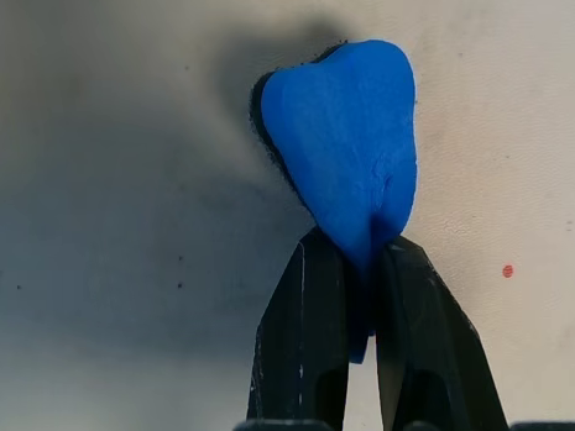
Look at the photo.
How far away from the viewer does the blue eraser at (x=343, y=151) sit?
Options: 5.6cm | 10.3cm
10.3cm
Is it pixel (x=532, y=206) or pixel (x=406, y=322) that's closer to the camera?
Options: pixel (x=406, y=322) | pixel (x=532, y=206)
pixel (x=406, y=322)
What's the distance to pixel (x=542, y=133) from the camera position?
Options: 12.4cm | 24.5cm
12.4cm
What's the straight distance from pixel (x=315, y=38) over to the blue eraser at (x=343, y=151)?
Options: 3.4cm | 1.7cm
3.4cm
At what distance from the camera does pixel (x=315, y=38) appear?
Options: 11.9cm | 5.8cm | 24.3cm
11.9cm
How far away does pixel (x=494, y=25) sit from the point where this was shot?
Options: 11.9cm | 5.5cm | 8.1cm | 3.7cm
11.9cm
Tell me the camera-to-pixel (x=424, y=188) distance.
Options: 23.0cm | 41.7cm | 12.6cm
12.6cm
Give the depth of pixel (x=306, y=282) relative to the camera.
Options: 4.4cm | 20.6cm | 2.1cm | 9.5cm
9.5cm
